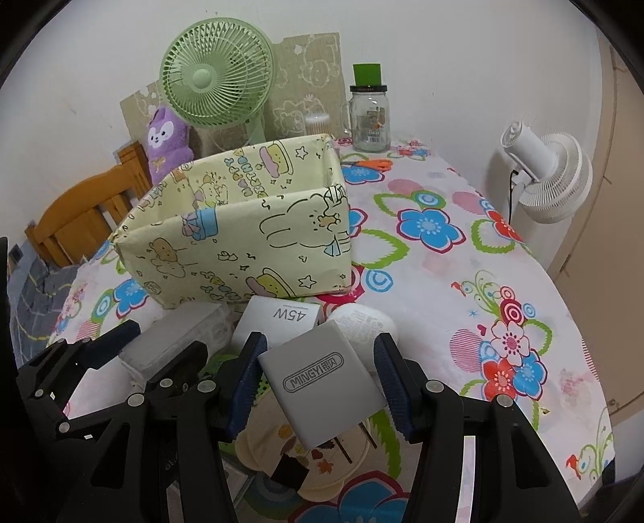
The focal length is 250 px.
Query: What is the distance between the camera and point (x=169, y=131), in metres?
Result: The depth is 0.426 metres.
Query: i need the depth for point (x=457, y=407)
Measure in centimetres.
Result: Estimated at 6.2 centimetres.
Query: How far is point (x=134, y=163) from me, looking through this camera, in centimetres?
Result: Looks like 49.1 centimetres.
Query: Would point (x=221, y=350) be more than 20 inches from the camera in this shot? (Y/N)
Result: N
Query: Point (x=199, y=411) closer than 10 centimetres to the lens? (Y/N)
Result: Y
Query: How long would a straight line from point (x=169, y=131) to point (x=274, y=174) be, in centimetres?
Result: 39.8 centimetres
